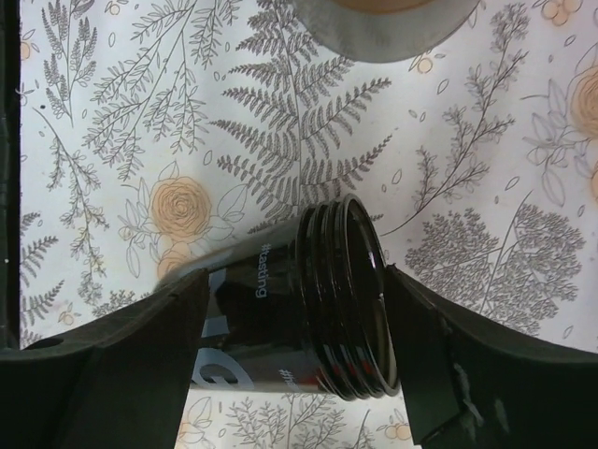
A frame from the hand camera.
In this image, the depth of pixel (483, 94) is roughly 0.187 m.
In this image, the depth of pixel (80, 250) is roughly 0.239 m.
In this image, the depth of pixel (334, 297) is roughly 0.122 m.
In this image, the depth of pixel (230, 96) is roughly 0.208 m.
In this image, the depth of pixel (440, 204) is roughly 0.199 m.
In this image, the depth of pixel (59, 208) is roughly 0.237 m.
